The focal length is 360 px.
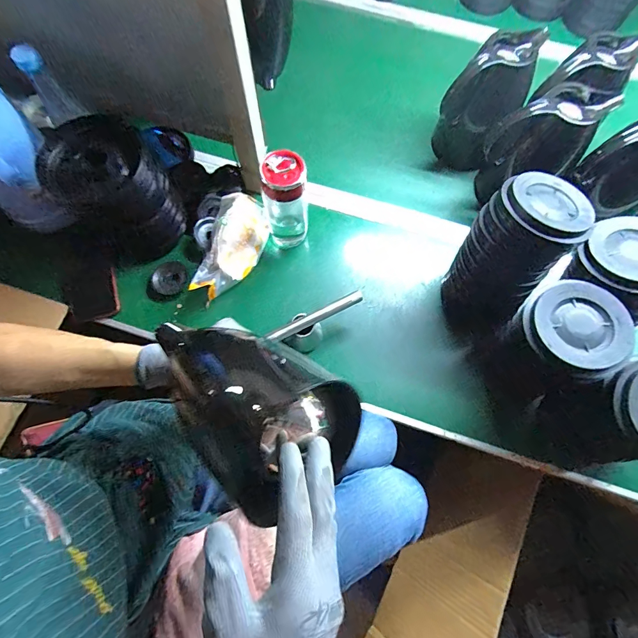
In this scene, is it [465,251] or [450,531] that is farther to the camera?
[450,531]

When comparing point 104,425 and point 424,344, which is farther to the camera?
point 424,344

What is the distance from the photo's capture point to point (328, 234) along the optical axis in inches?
26.45

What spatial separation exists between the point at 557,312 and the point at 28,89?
3.165 feet

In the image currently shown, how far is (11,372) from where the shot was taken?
36.2cm

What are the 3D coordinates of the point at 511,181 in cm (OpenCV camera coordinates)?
(25.6, -18.2, 48.3)

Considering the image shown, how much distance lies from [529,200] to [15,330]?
2.022 ft

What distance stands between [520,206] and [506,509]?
48.1 cm

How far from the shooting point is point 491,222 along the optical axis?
19.95 inches

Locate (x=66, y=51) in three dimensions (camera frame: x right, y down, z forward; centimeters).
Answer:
(-42.8, -45.4, 61.6)

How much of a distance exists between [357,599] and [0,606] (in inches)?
31.79

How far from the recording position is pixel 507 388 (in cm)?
56.7

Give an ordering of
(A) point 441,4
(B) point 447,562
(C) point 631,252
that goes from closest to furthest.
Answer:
(C) point 631,252 → (B) point 447,562 → (A) point 441,4

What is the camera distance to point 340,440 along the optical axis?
0.338 metres

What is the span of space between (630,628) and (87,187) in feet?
3.817

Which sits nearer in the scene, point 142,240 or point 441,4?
point 142,240

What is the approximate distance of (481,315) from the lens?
1.901 ft

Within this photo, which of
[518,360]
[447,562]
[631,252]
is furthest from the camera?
[447,562]

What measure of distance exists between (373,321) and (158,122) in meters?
0.511

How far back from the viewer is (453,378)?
0.602 meters

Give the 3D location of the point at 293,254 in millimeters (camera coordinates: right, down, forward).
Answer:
(-46, -117, 661)

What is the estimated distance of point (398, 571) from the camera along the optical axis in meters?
0.666

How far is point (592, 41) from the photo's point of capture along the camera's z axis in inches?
22.84
